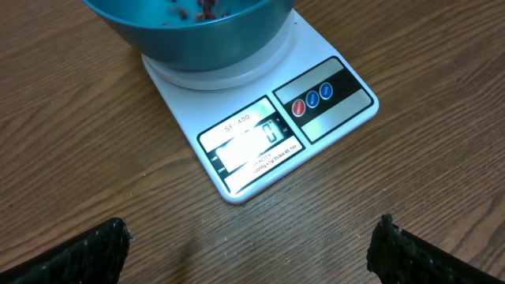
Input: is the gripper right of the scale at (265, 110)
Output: no
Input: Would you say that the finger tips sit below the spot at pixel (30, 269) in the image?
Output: no
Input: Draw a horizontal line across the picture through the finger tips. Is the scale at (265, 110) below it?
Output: no
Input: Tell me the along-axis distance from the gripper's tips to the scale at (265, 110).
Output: around 129 millimeters
